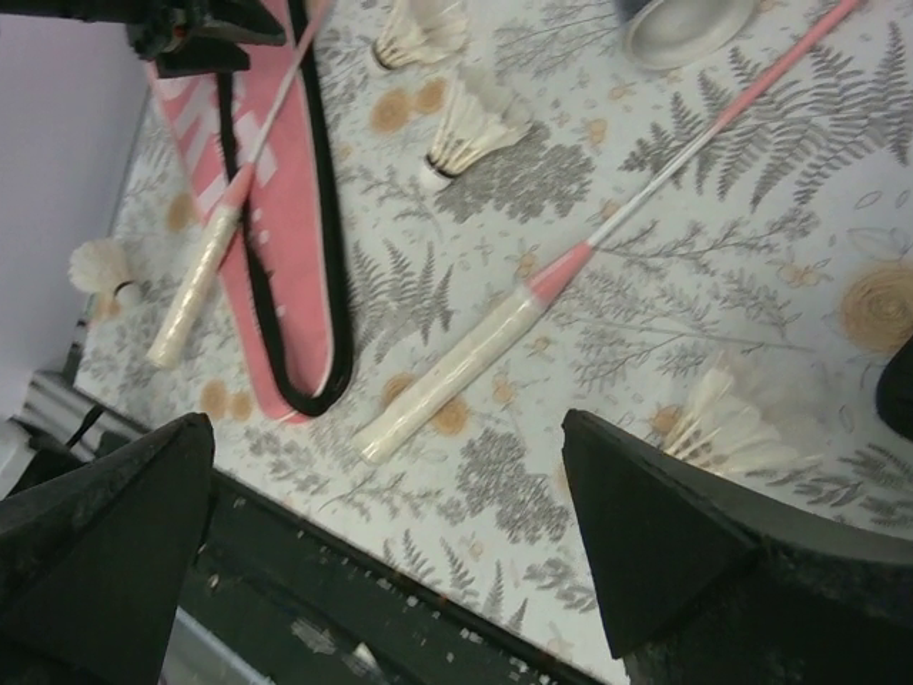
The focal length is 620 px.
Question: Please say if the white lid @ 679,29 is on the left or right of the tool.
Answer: Right.

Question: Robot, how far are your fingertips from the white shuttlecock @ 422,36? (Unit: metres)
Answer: 0.40 metres.

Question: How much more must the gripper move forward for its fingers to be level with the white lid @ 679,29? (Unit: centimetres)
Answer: 30 centimetres.

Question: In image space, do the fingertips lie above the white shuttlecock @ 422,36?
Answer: No.

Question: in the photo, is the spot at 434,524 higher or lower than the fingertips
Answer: Lower.

